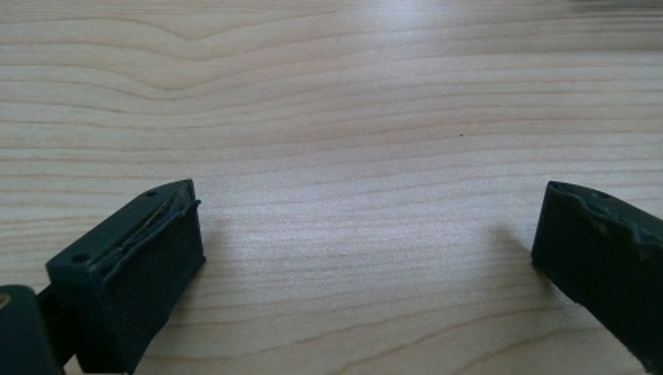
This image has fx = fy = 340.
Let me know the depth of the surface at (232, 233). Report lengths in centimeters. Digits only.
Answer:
10.0
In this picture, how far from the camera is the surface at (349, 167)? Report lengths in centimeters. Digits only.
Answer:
10.8
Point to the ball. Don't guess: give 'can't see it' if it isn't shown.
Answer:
can't see it
